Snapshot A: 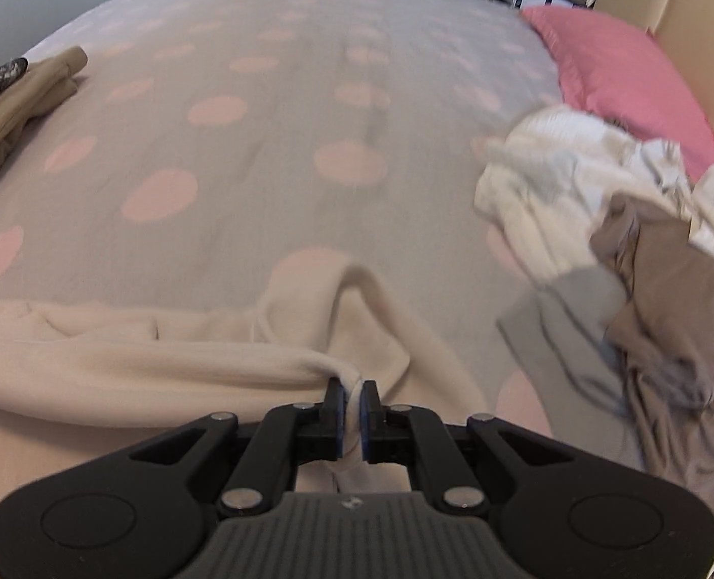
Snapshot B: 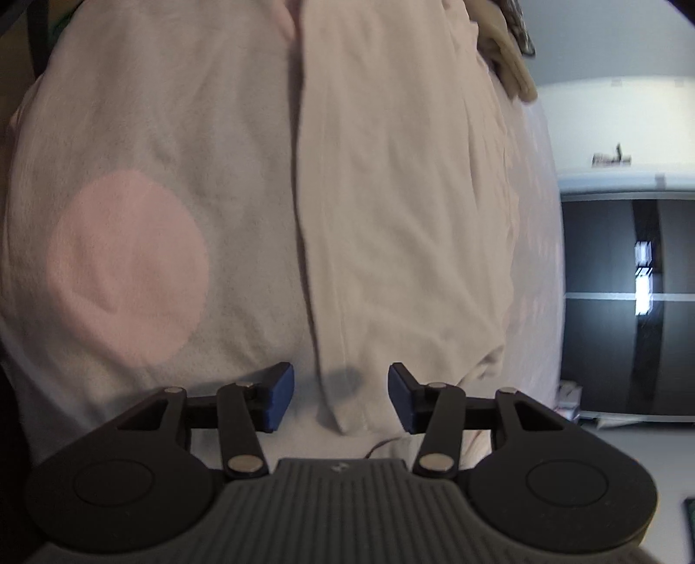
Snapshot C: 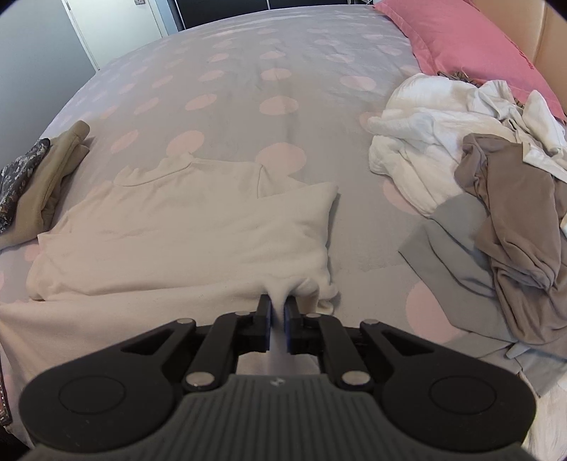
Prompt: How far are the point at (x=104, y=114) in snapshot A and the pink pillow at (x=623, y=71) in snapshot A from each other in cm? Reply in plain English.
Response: Roughly 90.6 cm in a straight line.

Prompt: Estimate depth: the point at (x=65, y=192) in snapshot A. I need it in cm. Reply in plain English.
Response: Its depth is about 29.3 cm.

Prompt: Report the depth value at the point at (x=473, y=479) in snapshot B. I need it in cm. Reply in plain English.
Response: Roughly 5.0 cm.

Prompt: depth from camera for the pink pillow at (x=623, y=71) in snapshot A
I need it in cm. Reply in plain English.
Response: Looks like 52.6 cm.

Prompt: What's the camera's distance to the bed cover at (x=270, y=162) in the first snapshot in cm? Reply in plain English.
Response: 34.3 cm.

